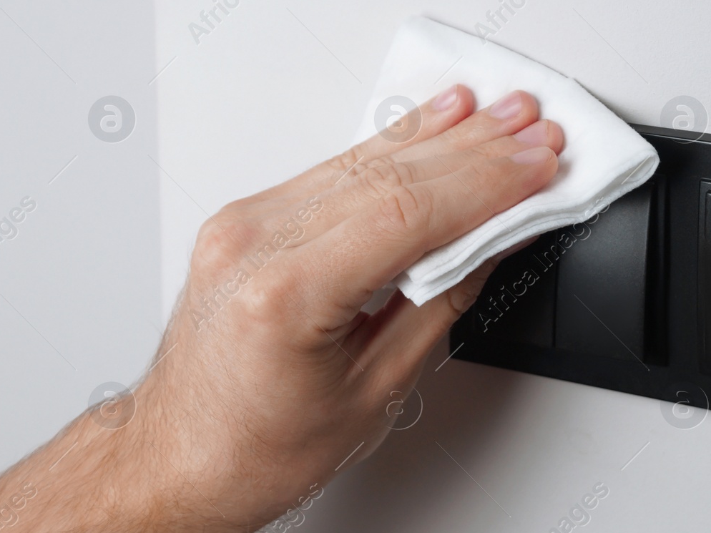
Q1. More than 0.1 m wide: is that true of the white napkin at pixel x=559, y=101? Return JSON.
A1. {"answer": false}

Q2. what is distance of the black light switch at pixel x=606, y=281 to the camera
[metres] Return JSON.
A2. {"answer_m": 0.365}

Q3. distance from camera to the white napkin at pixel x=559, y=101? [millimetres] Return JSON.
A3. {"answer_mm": 349}

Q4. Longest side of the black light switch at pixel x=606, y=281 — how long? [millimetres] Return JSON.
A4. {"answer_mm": 55}

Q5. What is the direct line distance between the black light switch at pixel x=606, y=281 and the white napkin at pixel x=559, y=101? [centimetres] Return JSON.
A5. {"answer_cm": 6.5}

